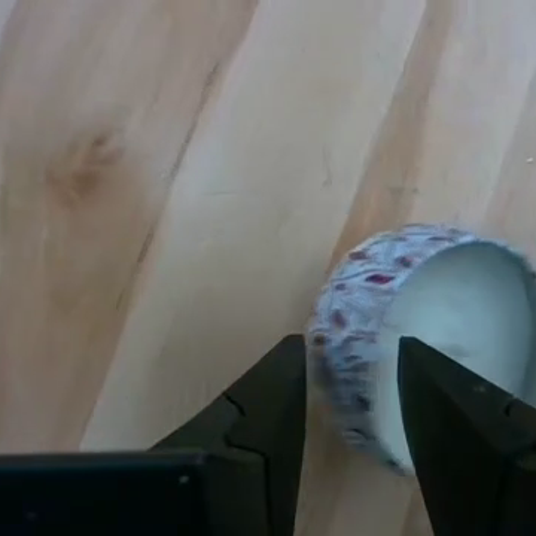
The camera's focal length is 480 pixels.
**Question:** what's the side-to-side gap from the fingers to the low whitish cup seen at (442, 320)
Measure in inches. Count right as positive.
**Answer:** 1.0

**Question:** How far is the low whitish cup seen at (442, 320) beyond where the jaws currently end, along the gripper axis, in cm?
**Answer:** 1.9

